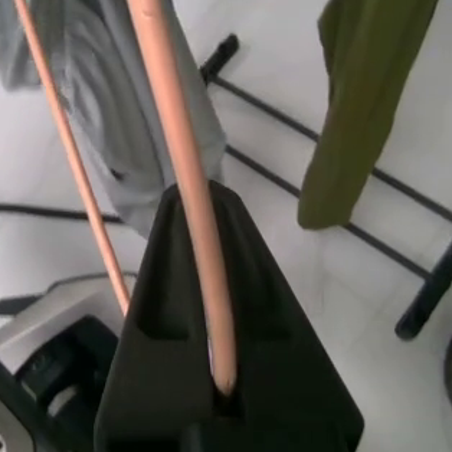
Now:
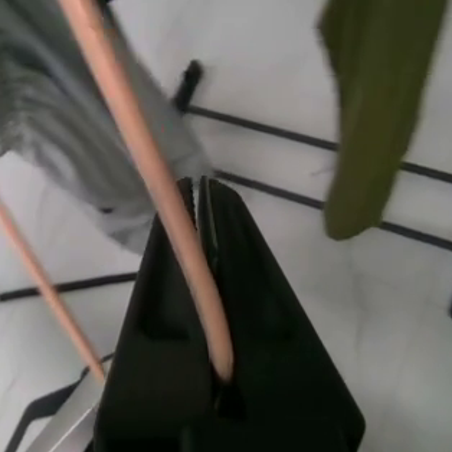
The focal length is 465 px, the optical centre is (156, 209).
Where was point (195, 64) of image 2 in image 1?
[232, 38]
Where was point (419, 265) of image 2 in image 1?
[382, 279]
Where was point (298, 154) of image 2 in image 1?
[303, 149]
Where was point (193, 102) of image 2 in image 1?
[221, 75]
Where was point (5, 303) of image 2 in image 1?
out of view
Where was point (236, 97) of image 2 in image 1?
[262, 80]
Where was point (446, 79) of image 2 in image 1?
out of view
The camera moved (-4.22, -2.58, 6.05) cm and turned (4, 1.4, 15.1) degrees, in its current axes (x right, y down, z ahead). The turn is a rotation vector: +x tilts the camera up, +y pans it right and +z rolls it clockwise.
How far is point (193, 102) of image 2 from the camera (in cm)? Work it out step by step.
In image 1: (221, 75)
Lens distortion: small
With the camera's turn undone = (221, 75) rotated by (-4, -1.4, -15.1) degrees = (176, 99)
Shift in x = 176 - 193 = -17 px
Pixels from centre = 176 - 156 = 20 px
Depth = (focal length * move right - pixels from centre * move ahead) / shift = (465 * (-4.22) - 20 * 6.05) / (-17) = (-1962.3 - 121) / (-17) = -2083.3 / (-17) = 122.5 cm
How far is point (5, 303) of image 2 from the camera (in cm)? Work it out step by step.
In image 1: out of view, so can't triangulate
Estimated depth: about 115.3 cm
